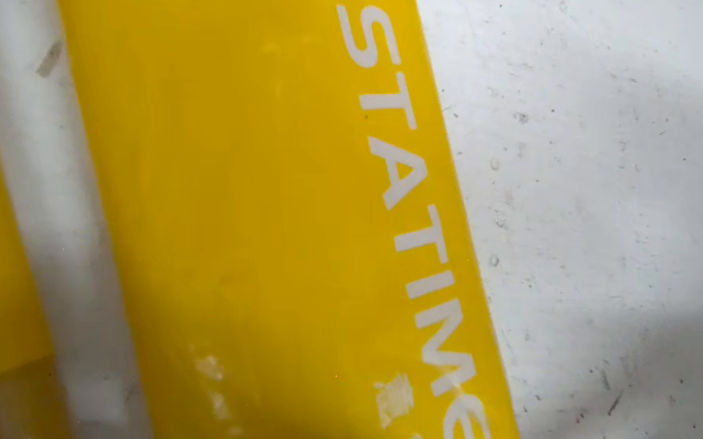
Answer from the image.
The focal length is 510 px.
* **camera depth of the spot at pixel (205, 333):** 3.7 inches.
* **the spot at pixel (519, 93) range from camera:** 6.9 inches.
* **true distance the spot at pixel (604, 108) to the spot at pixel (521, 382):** 4.1 inches.
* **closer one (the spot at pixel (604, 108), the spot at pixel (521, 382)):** The spot at pixel (521, 382).
